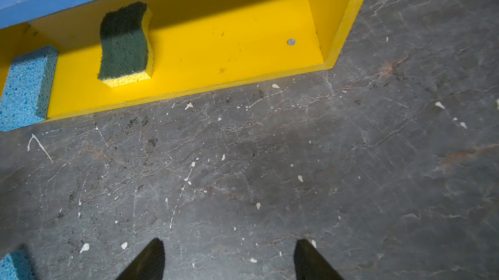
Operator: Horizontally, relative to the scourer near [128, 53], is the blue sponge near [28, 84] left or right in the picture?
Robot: left
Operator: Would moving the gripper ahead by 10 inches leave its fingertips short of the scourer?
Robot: No.
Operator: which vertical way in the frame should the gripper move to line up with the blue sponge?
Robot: up
